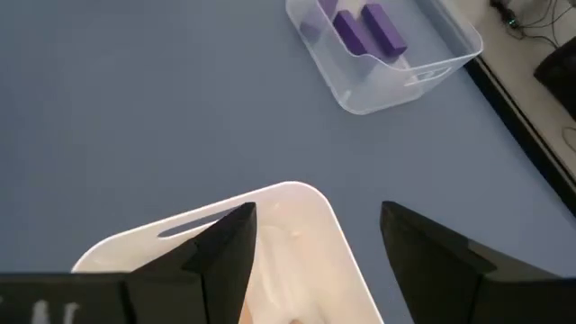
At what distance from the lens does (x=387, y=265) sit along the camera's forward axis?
0.826 feet

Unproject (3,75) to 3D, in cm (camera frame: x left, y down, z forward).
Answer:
(23.5, -7.3, 23.7)

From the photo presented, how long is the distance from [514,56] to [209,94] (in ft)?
7.893

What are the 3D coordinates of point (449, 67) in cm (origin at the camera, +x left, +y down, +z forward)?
(-15.2, -9.1, 27.4)

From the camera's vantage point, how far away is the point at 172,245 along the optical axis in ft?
0.595

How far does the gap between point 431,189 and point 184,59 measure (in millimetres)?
280

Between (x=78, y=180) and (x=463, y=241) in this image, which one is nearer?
(x=463, y=241)

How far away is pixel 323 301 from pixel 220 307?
0.572ft

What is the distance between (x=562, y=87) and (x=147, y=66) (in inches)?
96.96

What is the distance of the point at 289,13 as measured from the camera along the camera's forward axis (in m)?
0.346

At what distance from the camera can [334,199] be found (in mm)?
265

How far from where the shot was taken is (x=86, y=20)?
10.93 inches

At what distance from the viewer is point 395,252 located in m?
0.093

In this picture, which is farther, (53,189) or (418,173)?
(418,173)

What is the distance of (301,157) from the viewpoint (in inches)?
10.82

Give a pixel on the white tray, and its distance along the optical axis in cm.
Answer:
(297,202), 19.0 cm

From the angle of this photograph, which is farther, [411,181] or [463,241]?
[411,181]

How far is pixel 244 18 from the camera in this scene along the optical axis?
0.329 meters
